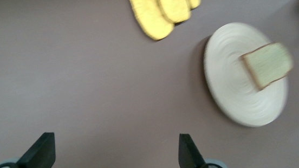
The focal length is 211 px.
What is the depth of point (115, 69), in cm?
49.8
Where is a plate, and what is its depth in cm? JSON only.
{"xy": [227, 73], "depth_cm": 59.8}
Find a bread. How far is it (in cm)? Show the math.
Position in the image: (267, 64)
Edges: (260, 47), (278, 79)
Span in pixels = √((278 - 260)² + (79 - 47)²) = 37 px
Physical span ≈ 10.6 cm
Distance from the camera = focal length × physical span / span in pixels = 211 × 10.6 / 37 = 60.4 cm
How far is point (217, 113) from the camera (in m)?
0.569
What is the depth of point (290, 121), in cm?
66.2
